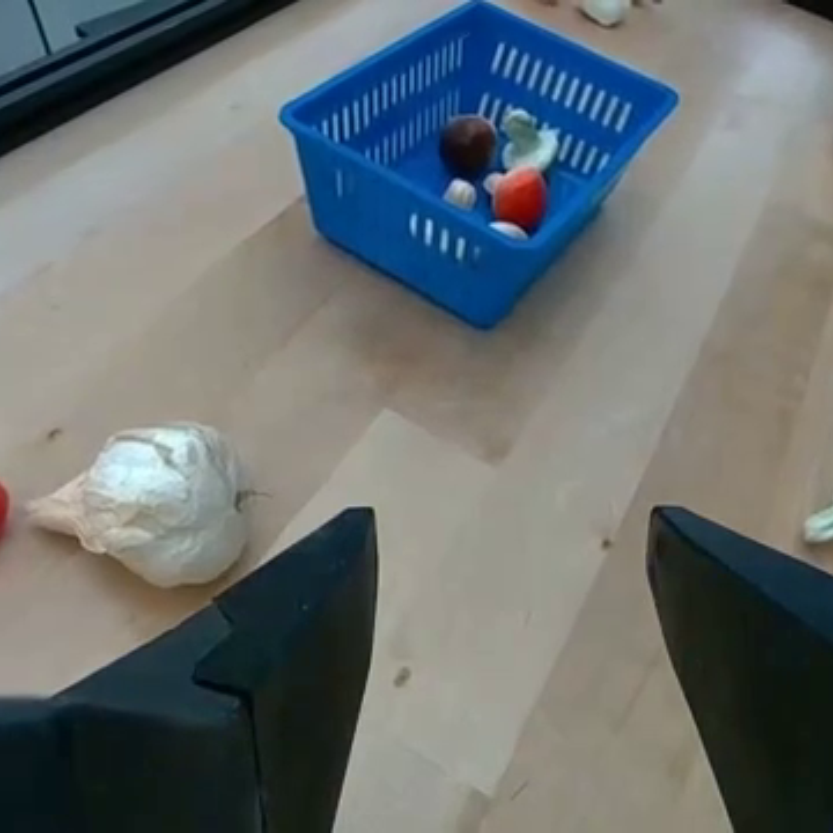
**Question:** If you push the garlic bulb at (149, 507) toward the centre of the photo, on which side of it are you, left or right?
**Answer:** Left

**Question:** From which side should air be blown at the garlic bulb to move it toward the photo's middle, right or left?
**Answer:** Left

